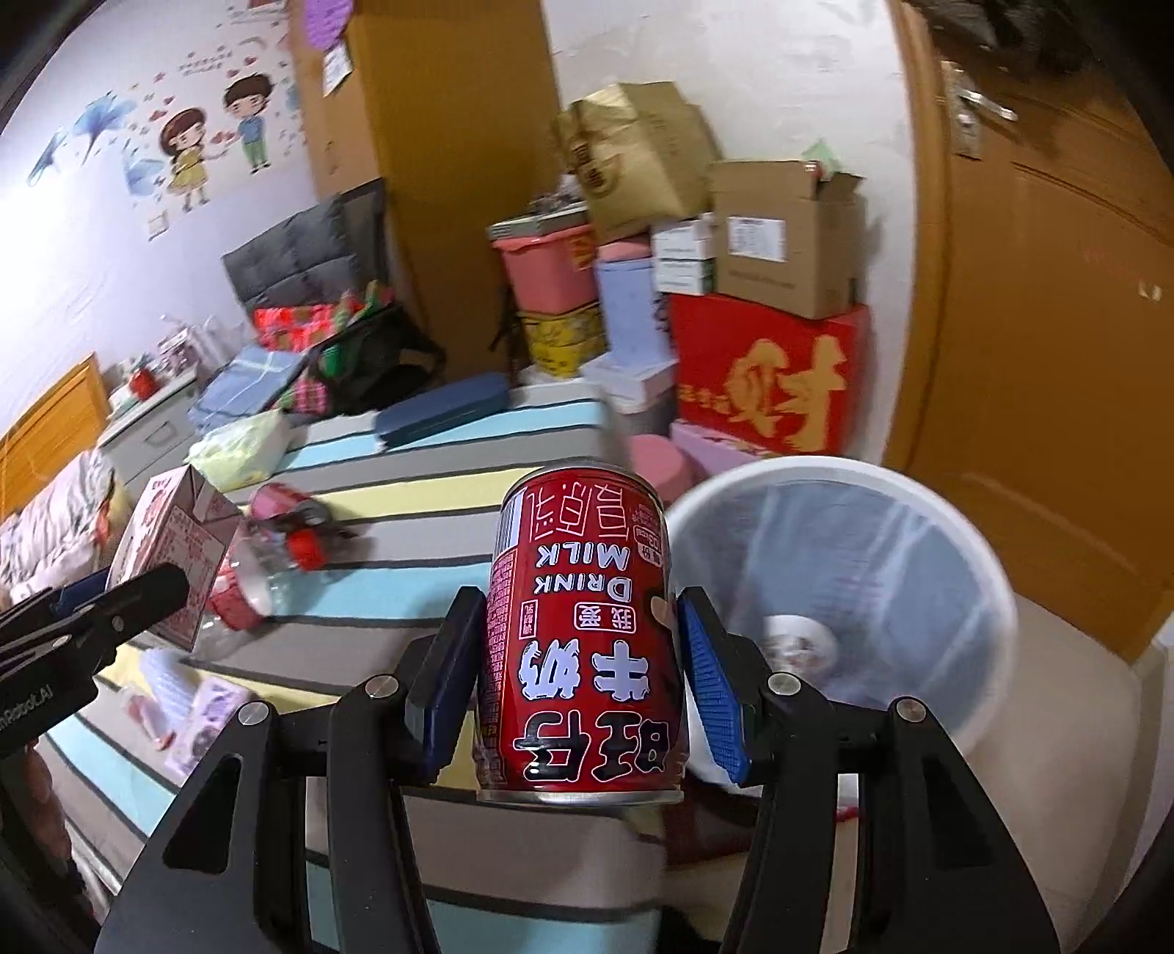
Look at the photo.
Looking at the picture, what's the actual width of the red milk can? A rough figure will do.
Answer:
42 mm.
Please report the distance between the lens and the bin. A rough figure will do.
Answer:
221 mm.
Find the distance between the red milk can at (580, 639) and the bin at (953, 529). A rough figure will do.
Answer:
283 mm.
